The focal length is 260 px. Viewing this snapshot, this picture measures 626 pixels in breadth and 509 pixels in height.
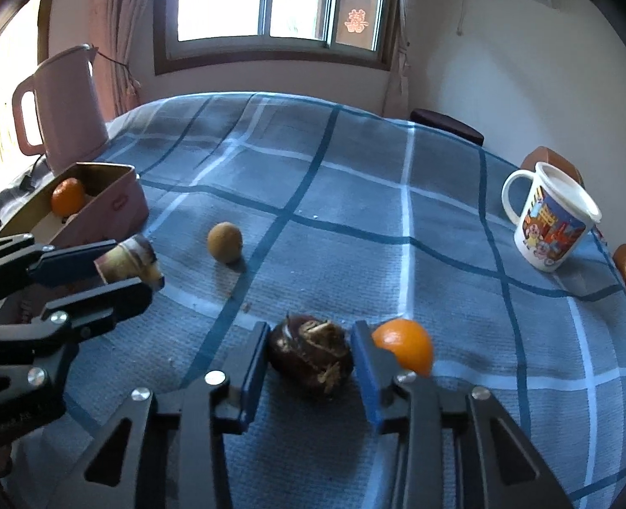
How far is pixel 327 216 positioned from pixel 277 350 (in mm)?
137

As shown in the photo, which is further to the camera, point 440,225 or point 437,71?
point 437,71

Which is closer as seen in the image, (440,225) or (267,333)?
(267,333)

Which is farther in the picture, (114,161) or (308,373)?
(114,161)

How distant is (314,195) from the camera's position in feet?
0.786

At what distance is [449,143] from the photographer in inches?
10.85

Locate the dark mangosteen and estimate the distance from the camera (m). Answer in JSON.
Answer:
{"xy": [310, 360], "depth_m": 0.097}

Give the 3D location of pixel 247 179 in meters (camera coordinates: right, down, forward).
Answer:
(-0.065, -0.076, 0.244)

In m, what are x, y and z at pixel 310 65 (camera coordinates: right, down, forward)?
(-0.009, -1.186, 1.294)

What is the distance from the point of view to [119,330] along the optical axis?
120mm

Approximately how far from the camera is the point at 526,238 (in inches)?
8.23

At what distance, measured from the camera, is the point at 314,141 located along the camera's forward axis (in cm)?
29.5

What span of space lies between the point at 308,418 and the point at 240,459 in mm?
39

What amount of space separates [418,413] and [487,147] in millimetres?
2483

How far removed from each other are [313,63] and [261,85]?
40.5 centimetres

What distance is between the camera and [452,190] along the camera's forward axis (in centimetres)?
26.8

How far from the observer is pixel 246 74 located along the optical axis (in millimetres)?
1079

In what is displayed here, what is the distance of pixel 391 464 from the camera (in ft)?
0.279

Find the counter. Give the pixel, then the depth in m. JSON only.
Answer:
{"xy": [358, 236], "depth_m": 0.201}
